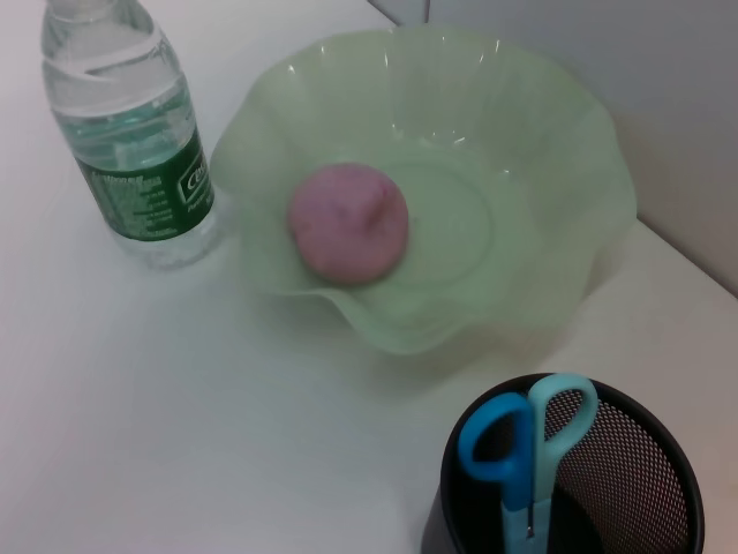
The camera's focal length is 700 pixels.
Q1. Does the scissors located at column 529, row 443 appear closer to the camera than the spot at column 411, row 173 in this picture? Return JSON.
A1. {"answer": true}

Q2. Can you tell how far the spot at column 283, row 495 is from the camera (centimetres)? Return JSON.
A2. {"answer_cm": 32.1}

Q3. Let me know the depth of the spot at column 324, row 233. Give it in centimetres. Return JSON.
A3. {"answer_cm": 35.2}

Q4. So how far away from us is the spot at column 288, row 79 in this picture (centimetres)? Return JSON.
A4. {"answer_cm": 40.2}

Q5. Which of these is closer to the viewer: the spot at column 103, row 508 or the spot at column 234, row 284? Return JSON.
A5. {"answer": "spot at column 103, row 508"}

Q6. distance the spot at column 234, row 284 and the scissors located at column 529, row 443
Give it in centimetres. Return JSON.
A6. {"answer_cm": 20.4}

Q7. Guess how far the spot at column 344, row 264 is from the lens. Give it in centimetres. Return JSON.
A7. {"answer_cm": 35.8}

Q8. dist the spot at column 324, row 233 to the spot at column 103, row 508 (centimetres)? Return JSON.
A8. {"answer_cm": 16.3}

